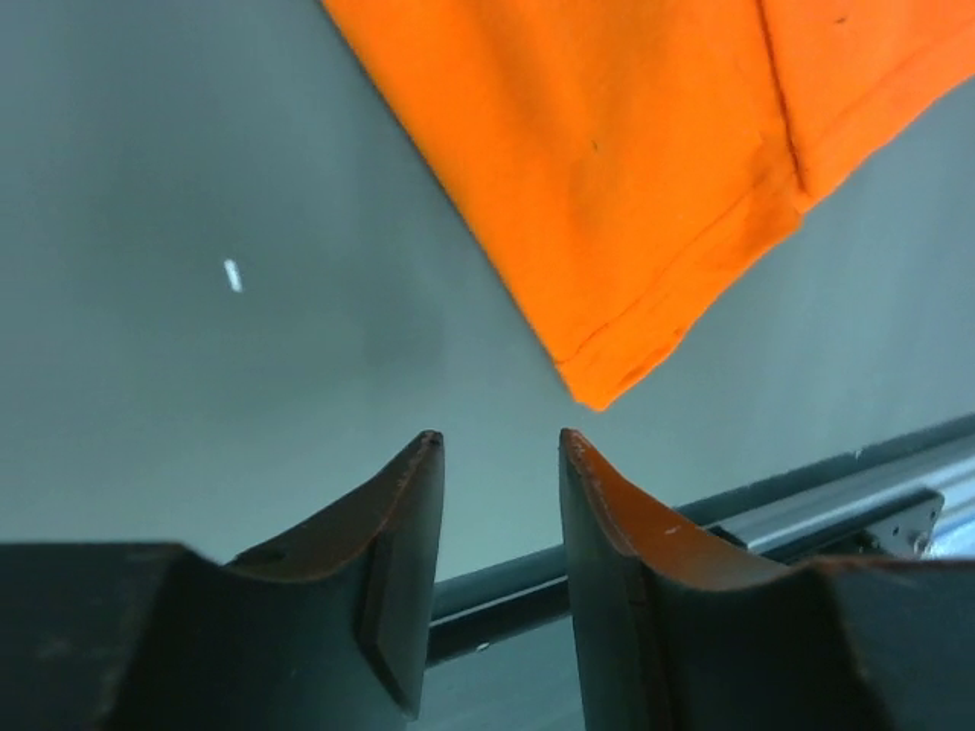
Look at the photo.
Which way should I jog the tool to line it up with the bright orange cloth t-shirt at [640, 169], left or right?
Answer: Right, as far as I can tell.
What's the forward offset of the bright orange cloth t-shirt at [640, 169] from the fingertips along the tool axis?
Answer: About 8.1 cm along the axis.
